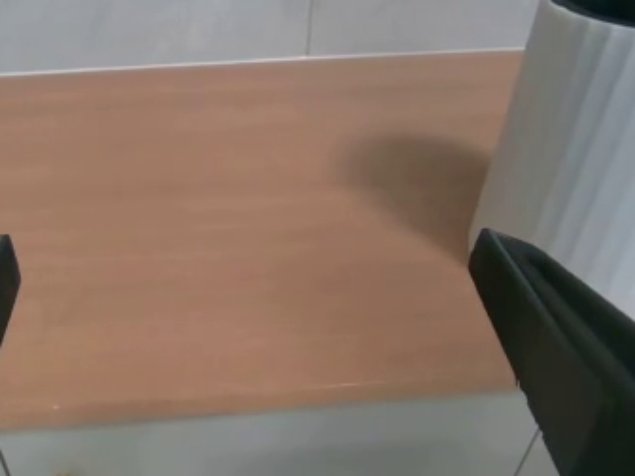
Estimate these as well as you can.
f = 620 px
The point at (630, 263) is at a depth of 44.0 centimetres.
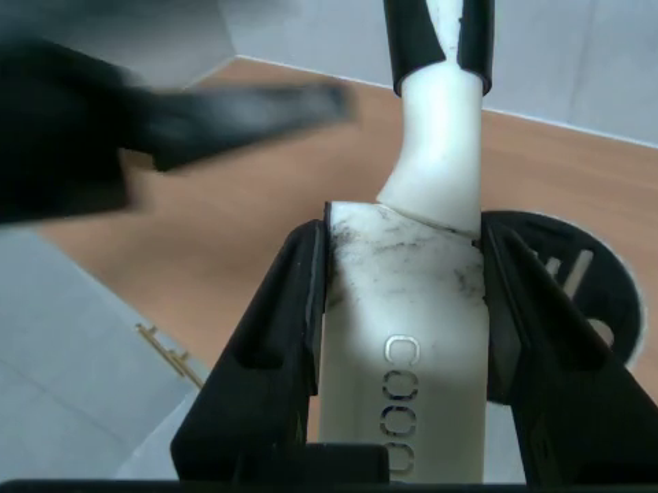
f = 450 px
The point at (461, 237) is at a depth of 11.5 centimetres.
